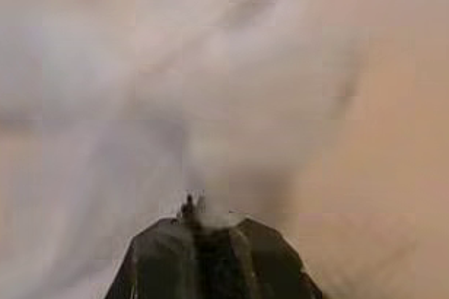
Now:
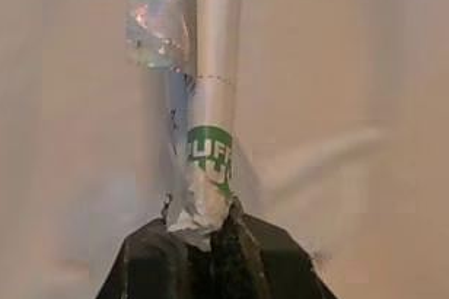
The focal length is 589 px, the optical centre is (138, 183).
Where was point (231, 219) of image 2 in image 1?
on the gripper
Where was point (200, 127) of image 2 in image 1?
moved
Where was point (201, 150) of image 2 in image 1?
moved
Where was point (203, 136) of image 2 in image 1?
moved
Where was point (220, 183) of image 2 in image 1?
moved
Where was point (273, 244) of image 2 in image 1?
on the gripper
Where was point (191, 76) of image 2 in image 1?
moved
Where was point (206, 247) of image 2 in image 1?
on the gripper
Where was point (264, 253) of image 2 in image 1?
on the gripper
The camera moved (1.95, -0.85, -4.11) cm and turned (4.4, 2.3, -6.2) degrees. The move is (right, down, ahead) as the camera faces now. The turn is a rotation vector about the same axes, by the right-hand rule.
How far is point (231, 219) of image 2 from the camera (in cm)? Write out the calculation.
In image 1: it moves with the camera, so can't triangulate
Depth ~ 8.4 cm
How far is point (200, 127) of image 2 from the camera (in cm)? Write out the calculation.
In image 1: it moved, so can't triangulate
Depth ~ 8.6 cm
